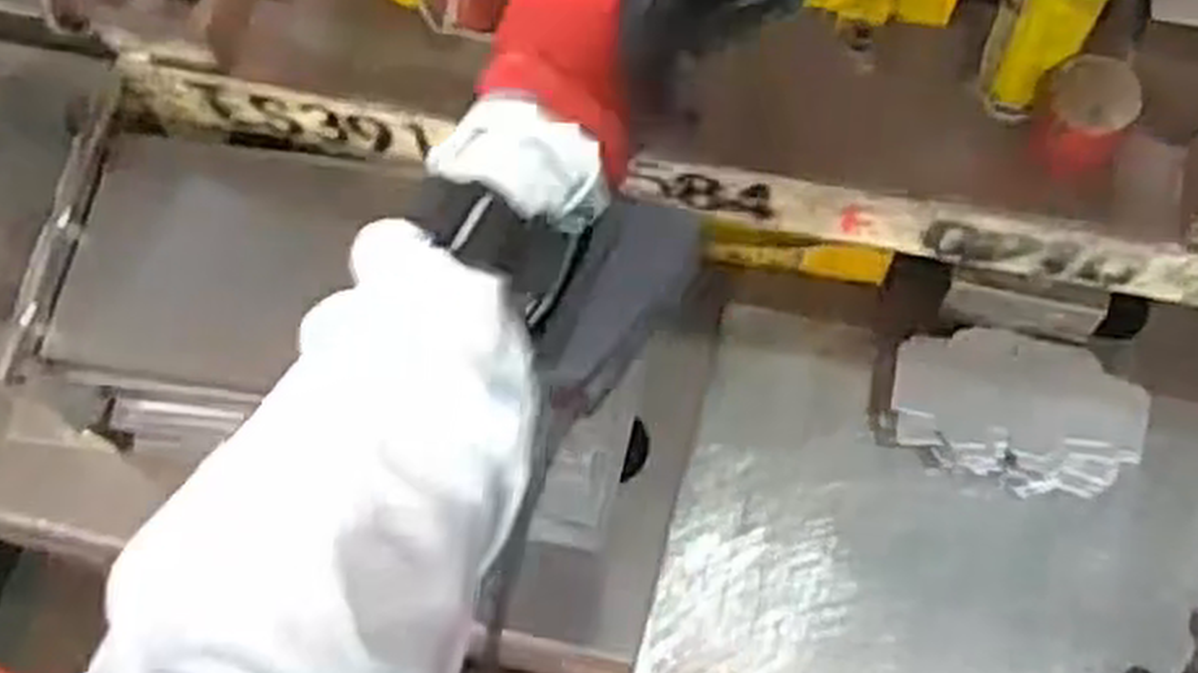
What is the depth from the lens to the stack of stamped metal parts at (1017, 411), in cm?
61.3
